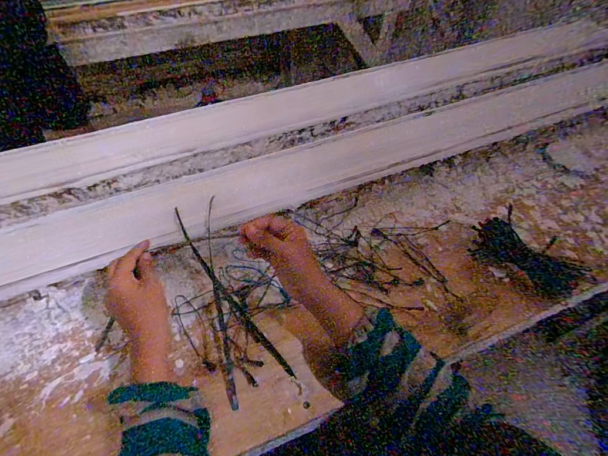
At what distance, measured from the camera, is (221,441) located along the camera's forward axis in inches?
14.37

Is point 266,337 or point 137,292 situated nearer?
point 137,292

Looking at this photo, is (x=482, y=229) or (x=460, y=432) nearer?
(x=460, y=432)

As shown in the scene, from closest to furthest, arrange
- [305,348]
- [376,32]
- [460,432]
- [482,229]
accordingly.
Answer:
[460,432] < [305,348] < [482,229] < [376,32]

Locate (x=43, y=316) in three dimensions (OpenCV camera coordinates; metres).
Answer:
(-0.363, 0.124, 0.435)

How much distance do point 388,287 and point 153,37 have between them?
4.437ft

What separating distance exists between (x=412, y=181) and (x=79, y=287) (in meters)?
0.583

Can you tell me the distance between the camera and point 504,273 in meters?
0.536

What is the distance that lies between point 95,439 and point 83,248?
0.310 m

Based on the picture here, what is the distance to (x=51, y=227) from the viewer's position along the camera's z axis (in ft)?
1.680

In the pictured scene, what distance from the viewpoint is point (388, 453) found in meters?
0.373

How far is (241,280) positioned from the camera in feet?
1.656

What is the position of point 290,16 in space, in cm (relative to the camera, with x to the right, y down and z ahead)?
(-6.7, -94.3, 152.1)

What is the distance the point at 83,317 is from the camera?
0.444m

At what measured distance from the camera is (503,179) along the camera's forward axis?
706 millimetres

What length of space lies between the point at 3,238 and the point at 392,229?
2.023ft

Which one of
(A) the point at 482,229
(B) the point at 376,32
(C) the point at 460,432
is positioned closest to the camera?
(C) the point at 460,432

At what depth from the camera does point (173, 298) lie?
0.469 metres

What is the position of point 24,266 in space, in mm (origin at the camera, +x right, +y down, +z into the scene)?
(-432, 60, 481)

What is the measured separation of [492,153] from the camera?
0.738m

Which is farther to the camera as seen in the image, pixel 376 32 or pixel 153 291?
pixel 376 32

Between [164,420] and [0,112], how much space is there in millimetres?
1145

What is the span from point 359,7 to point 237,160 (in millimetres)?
1150
